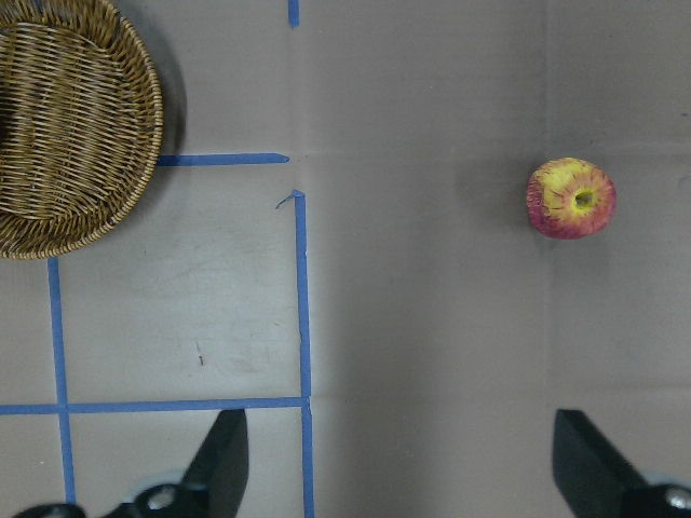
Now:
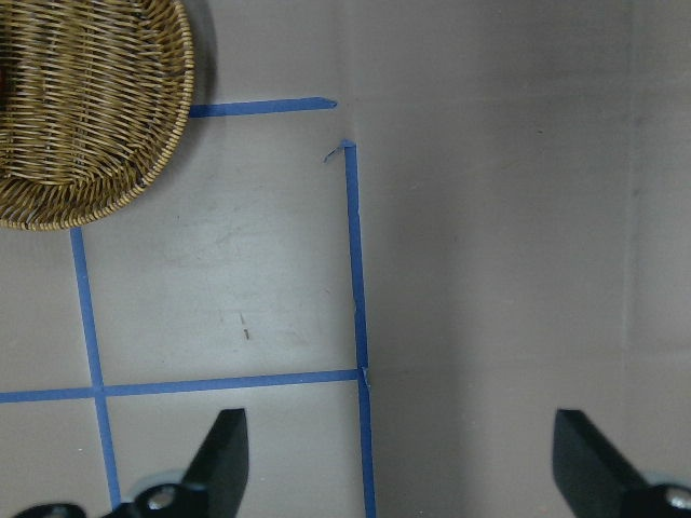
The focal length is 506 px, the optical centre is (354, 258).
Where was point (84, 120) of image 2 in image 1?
[67, 164]
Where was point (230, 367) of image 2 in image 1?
[184, 390]
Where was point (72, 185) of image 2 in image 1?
[52, 220]
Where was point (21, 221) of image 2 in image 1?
[3, 250]
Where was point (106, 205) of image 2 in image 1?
[79, 239]
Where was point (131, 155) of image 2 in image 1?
[105, 197]
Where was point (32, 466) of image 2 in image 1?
out of view
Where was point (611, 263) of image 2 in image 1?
[531, 308]
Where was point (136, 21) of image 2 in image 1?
[118, 83]
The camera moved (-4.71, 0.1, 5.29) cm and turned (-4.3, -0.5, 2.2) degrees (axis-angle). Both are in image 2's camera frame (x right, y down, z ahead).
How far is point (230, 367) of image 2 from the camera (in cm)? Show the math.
In image 1: (184, 390)
Lens distortion: small
Corrected for the turn = (184, 390) rotated by (4.3, 0.5, -2.2) degrees = (196, 356)
Shift in x = 196 - 230 = -34 px
Pixels from centre = 196 - 354 = -158 px
Depth = (focal length * move right - pixels from centre * move ahead) / shift = (506 * (-4.71) - (-158) * 5.29) / (-34) = (-2383.26 - (-835.82)) / (-34) = -1547.44 / (-34) = 45.5 cm
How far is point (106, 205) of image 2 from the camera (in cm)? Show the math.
In image 1: (79, 239)
Lens distortion: small
Corrected for the turn = (79, 239) rotated by (4.3, 0.5, -2.2) degrees = (82, 212)
Shift in x = 82 - 106 = -24 px
Pixels from centre = 82 - 354 = -272 px
Depth = (focal length * move right - pixels from centre * move ahead) / shift = (506 * (-4.71) - (-272) * 5.29) / (-24) = (-2383.26 - (-1438.88)) / (-24) = -944.38 / (-24) = 39.3 cm
